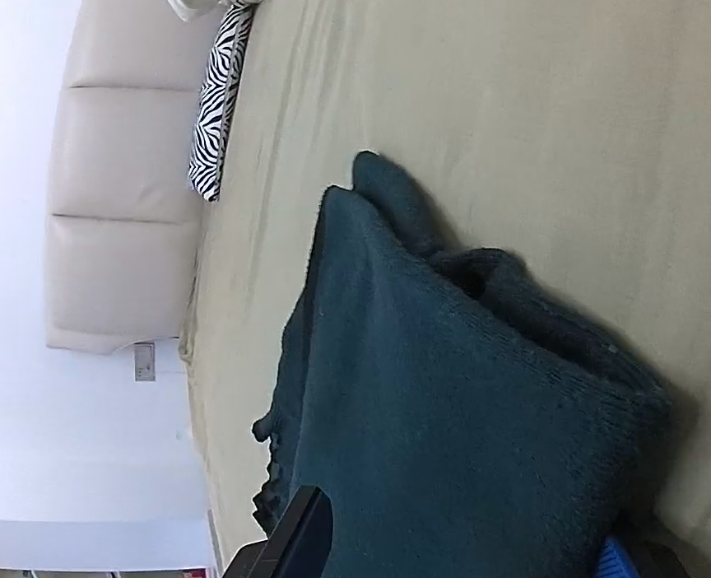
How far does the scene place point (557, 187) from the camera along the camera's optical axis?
0.145 metres

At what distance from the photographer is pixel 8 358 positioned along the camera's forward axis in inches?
77.24

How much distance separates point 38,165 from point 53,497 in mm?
1408

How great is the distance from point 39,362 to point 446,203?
2368mm

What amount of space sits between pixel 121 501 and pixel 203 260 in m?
1.222

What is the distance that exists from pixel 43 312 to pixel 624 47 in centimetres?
235.2

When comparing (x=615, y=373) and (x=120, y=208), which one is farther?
(x=120, y=208)

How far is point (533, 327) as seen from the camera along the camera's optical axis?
0.142m

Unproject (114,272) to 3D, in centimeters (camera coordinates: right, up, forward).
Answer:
(-94.7, 9.8, 187.2)

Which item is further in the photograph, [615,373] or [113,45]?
[113,45]

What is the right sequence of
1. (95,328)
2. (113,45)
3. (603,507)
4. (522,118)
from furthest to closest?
(95,328) > (113,45) > (522,118) > (603,507)

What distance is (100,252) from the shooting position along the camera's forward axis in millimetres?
1831

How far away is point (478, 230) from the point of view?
0.606 ft

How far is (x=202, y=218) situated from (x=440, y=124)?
171.5cm

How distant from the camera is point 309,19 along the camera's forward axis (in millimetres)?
538

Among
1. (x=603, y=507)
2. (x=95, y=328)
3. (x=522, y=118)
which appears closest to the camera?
(x=603, y=507)

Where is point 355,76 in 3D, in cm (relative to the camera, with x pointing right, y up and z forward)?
(-0.5, 14.8, 34.0)

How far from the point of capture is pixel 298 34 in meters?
0.585

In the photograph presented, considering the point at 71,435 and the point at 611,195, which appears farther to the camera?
the point at 71,435

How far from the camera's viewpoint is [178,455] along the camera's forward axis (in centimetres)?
228.1

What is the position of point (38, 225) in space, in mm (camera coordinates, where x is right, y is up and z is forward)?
(-1315, 314, 1827)

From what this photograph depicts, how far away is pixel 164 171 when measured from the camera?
5.714ft

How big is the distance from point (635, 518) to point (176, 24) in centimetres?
186.5
